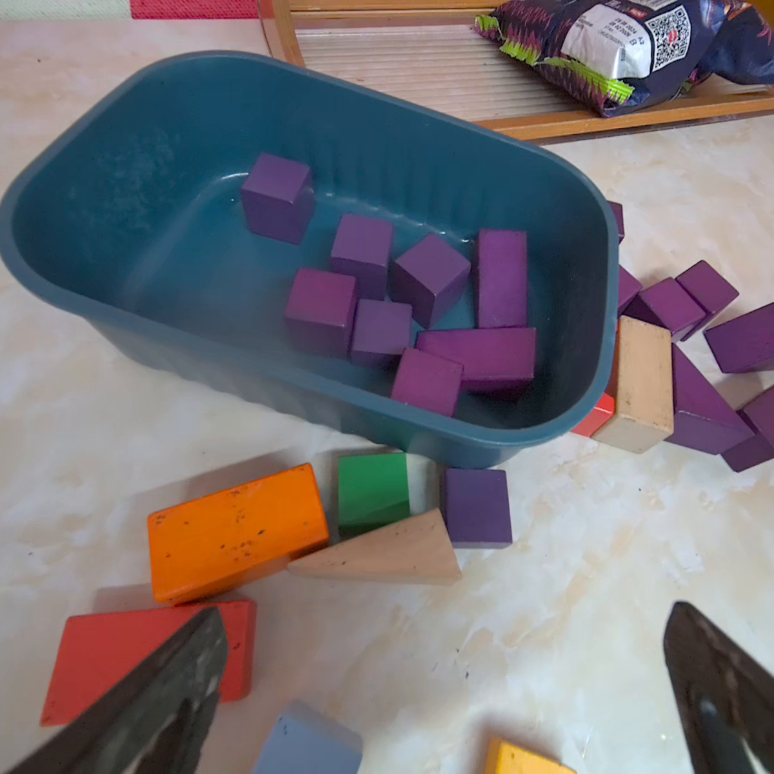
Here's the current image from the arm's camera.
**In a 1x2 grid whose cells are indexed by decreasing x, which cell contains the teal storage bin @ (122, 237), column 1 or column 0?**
column 1

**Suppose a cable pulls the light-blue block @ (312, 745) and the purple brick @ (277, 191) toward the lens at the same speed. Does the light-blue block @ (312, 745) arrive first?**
yes

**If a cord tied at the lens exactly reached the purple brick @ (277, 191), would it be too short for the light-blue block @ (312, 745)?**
no

